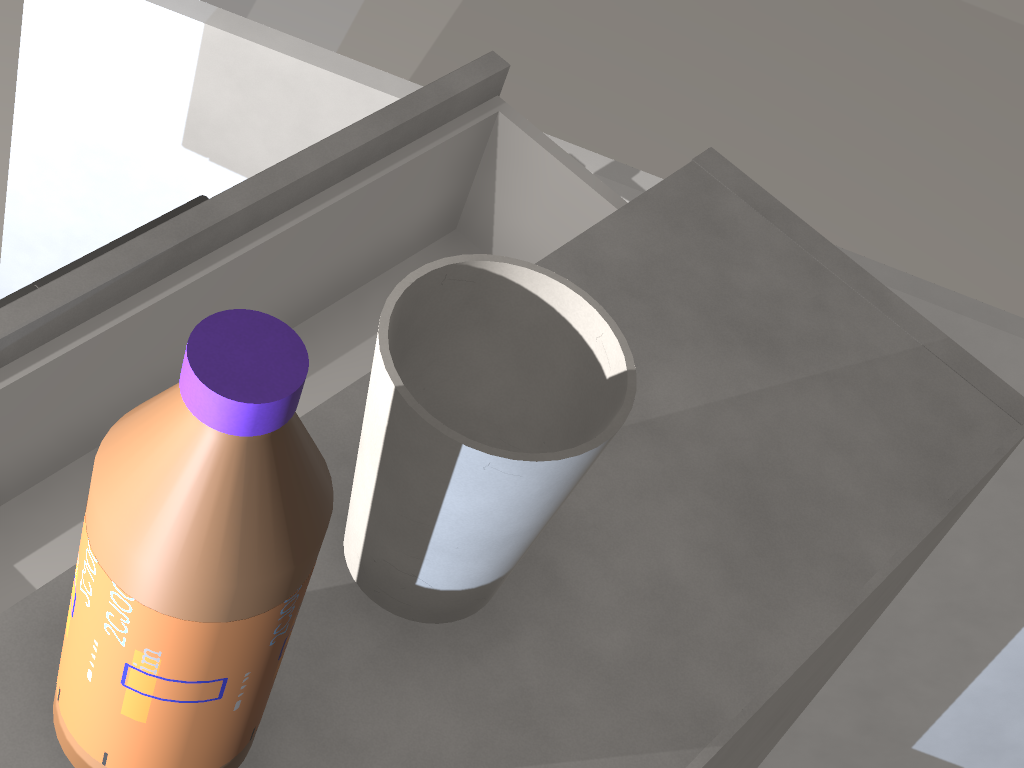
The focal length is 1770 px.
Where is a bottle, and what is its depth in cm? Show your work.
Pixel: (194, 557)
Opposite edges: (83, 525), (314, 564)
Size in pixels = √((314 - 83)² + (564 - 525)²) = 234 px
Actual size ≈ 6.2 cm
Depth = focal length × actual size / size in pixels = 1770 × 6.2 / 234 = 46.9 cm
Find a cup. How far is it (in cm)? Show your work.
Pixel: (495, 389)
Opposite edges: (464, 618), (523, 261)
Size in pixels = √((523 - 464)² + (618 - 261)²) = 362 px
Actual size ≈ 12.8 cm
Depth = focal length × actual size / size in pixels = 1770 × 12.8 / 362 = 62.6 cm
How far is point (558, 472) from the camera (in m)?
0.53
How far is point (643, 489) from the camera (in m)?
0.68
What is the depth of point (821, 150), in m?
3.05
